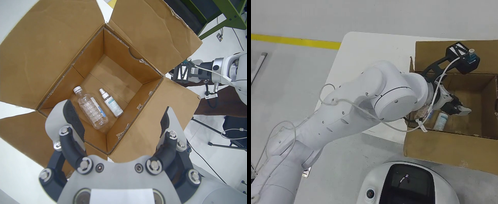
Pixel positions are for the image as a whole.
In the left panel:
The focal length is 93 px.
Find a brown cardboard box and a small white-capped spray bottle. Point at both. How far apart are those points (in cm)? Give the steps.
Brown cardboard box: pixel (119, 57), depth ≈ 35.3 cm
Small white-capped spray bottle: pixel (111, 104), depth ≈ 38.6 cm
Offset across the image ≈ 18.4 cm
Depth offset = 38.6 - 35.3 = 3.3 cm
Straight-line distance = √(offset across the image² + depth offset²) = √(18.4² + 3.3²) = 18.7 cm
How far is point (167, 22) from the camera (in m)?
0.20
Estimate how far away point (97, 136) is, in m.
0.34
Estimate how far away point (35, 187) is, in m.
0.37
